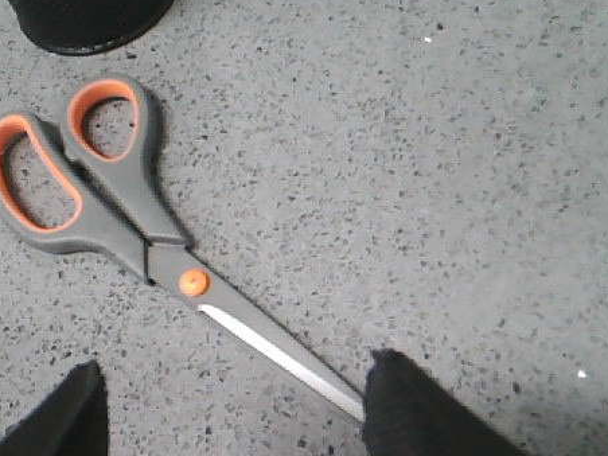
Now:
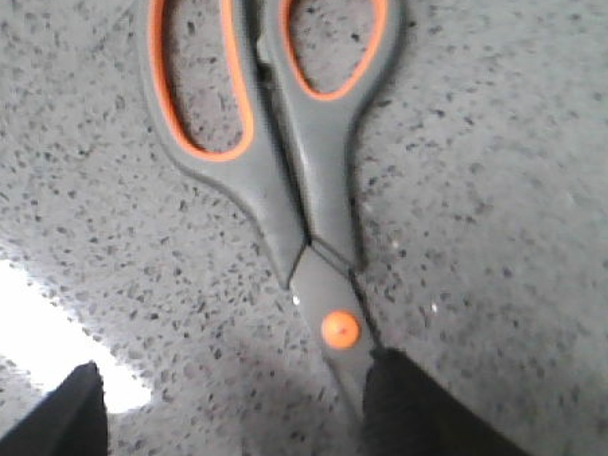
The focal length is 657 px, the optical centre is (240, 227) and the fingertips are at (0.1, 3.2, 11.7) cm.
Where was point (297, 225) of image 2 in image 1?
[134, 235]
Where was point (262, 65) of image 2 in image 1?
[75, 163]
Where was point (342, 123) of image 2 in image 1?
[136, 164]
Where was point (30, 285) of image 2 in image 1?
out of view
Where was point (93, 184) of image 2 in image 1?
out of view
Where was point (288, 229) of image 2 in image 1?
[128, 240]
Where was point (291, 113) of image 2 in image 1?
[103, 178]
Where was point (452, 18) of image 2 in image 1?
[186, 86]
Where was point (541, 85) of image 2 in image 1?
[257, 91]
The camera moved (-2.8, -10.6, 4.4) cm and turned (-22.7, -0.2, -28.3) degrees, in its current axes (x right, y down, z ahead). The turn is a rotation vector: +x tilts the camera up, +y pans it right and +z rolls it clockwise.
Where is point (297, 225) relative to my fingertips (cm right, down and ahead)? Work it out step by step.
Same point in image 1: (134, 235)
Lens distortion: small
Corrected for the turn = (134, 235) rotated by (22.7, 0.2, 28.3) degrees = (204, -85)
Shift in y = -85 - 225 = -310 px
Pixels from centre = -85 - 227 = -312 px
Depth = (focal length · move down - pixels from centre · move ahead) / shift = (657 · (-10.6) - (-312) · 4.4) / (-310) = (-6964.2 - (-1372.8)) / (-310) = -5591.4 / (-310) = 18.0 cm
Right of the camera = (x - centre x) · depth / focal length = (297 - 240) · 18.0 / 657 = 1.6 cm
Down from the camera = (y - centre y) · depth / focal length = (225 - 227) · 18.0 / 657 = -0.1 cm
Offset = (right, down, depth) - fingertips = (1.6, -0.1, 18.0) - (0.1, 3.2, 11.7) = (1.5, -3.3, 6.3) cm
If I closed now, would that point be between the fingertips? no
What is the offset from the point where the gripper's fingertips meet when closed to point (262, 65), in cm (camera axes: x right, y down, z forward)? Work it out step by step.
Same point in image 1: (75, 163)
Lens distortion: small
Corrected for the turn = (75, 163) rotated by (22.7, 0.2, 28.3) degrees = (180, -201)
Shift in y = -201 - 65 = -266 px
Pixels from centre = -201 - 227 = -428 px
Depth = (focal length · move down - pixels from centre · move ahead) / shift = (657 · (-10.6) - (-428) · 4.4) / (-266) = (-6964.2 - (-1883.2)) / (-266) = -5081 / (-266) = 19.1 cm
Right of the camera = (x - centre x) · depth / focal length = (262 - 240) · 19.1 / 657 = 0.6 cm
Down from the camera = (y - centre y) · depth / focal length = (65 - 227) · 19.1 / 657 = -4.7 cm
Offset = (right, down, depth) - fingertips = (0.6, -4.7, 19.1) - (0.1, 3.2, 11.7) = (0.5, -7.9, 7.4) cm
If I closed now, would that point be between the fingertips? no
